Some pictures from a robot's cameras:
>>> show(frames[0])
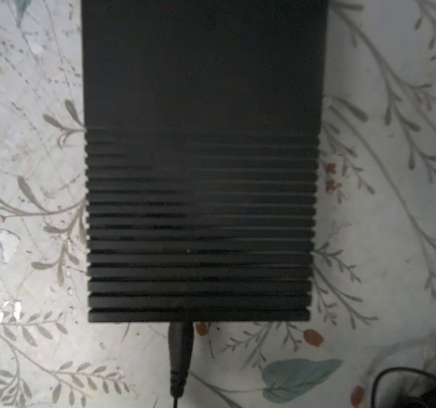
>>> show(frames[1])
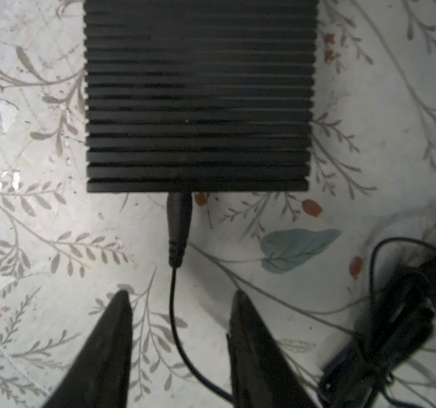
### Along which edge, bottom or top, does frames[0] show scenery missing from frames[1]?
top

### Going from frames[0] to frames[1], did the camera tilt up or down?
down

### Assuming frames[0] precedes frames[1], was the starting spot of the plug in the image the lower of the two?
yes

